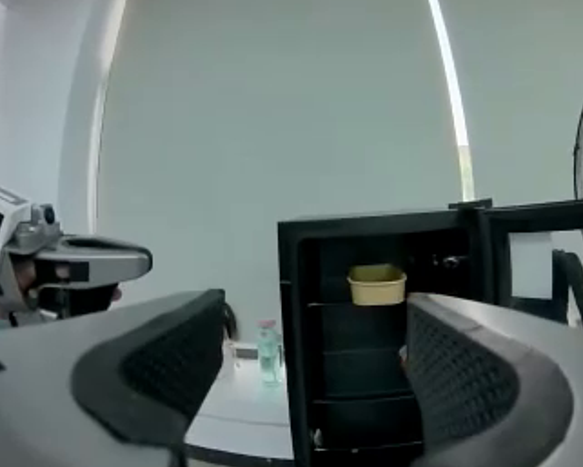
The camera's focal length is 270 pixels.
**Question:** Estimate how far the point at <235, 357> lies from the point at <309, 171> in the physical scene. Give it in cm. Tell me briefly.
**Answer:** About 84.4 centimetres apart.

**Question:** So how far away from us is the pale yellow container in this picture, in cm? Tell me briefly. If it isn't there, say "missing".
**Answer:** Roughly 52.5 centimetres from the viewpoint.

